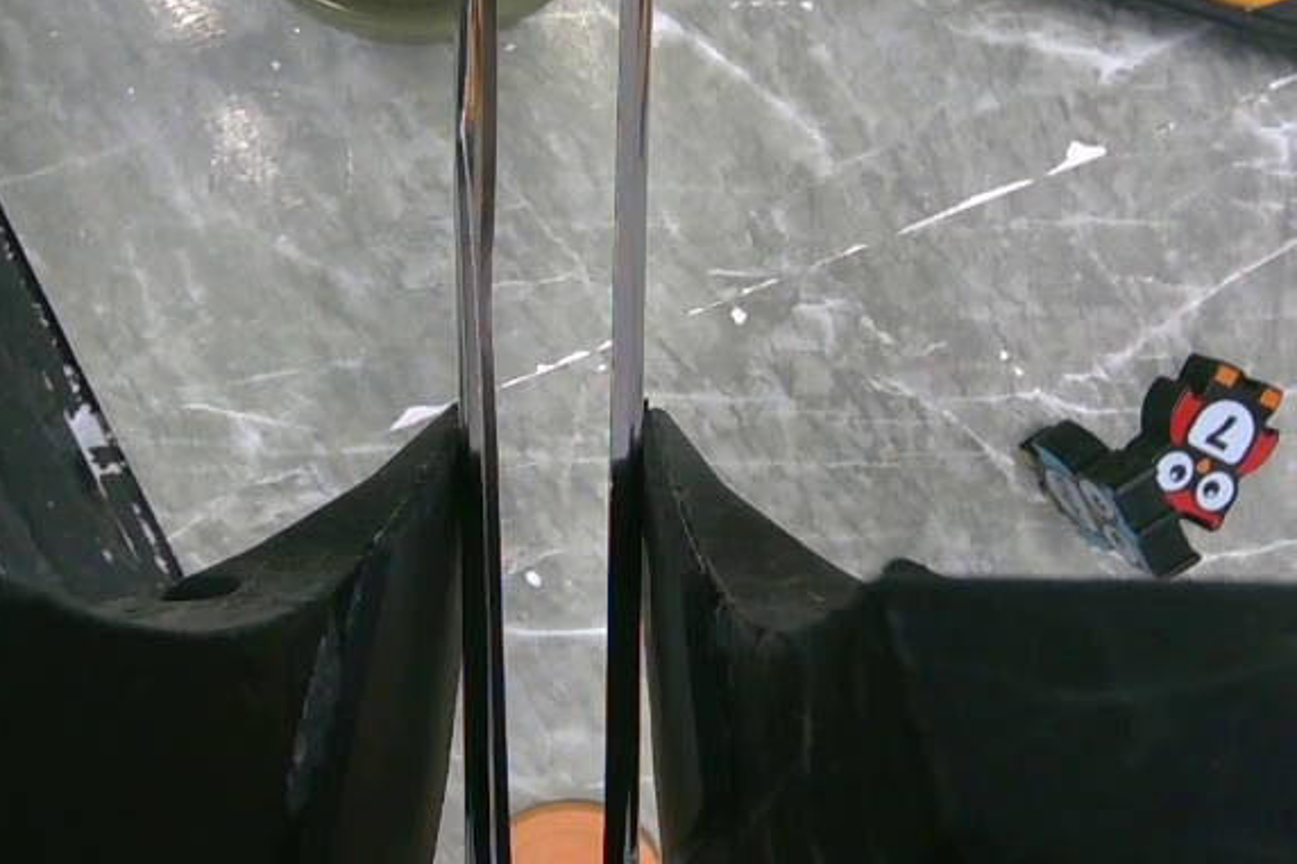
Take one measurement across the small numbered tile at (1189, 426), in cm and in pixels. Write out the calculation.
True size ≈ 5.6 cm
Edge pixels: (1146, 397), (1254, 469)
Apparent size = sqrt((1254 - 1146)^2 + (469 - 397)^2) = 130 px
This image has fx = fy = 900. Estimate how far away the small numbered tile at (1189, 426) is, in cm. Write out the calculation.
Depth = focal length * true size / apparent size = 900 * 5.6 / 130 = 38.8 cm
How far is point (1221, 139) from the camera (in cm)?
38.4
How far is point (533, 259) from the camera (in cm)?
36.3
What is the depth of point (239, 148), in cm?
34.4
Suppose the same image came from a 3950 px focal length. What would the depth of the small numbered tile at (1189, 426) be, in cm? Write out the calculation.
Depth = focal length * true size / apparent size = 3950 * 5.6 / 130 = 170.2 cm
